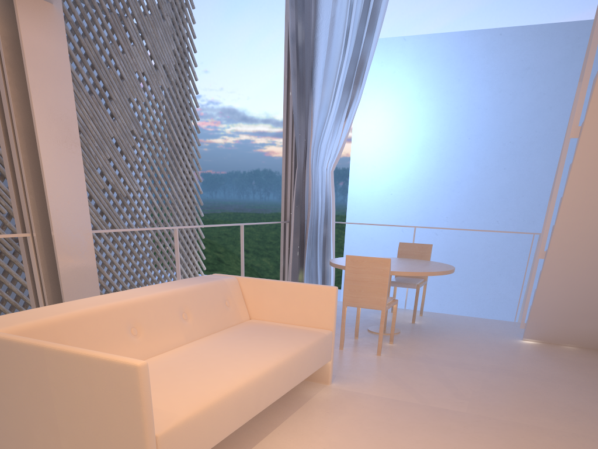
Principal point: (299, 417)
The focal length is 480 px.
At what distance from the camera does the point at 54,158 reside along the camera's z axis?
1.39m

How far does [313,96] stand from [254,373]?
2311 millimetres

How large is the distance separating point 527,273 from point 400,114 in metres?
3.38

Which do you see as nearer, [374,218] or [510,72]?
[510,72]

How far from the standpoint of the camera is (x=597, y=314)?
2071 millimetres

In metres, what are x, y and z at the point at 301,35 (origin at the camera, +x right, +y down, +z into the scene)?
(0.01, -1.97, 2.48)

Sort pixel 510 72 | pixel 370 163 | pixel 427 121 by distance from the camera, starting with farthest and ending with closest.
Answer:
pixel 370 163, pixel 427 121, pixel 510 72

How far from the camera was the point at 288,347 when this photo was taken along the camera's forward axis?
4.69ft

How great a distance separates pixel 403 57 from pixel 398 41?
23 cm

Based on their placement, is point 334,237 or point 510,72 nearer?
point 334,237

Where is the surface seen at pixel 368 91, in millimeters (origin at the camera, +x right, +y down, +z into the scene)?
(1170, -5466, 8055)

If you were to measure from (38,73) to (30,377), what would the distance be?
946 mm

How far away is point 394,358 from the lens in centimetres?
209

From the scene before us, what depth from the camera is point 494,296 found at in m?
8.40

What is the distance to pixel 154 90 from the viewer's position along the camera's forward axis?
163 inches

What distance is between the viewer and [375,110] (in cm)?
812

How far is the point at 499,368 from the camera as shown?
79.3 inches

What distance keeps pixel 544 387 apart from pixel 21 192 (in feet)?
6.16

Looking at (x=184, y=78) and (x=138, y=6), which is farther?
(x=184, y=78)

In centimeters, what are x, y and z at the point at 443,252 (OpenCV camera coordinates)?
(255, -291, 848)

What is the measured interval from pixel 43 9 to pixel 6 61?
0.17m

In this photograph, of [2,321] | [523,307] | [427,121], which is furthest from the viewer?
[427,121]

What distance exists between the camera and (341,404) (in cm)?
159
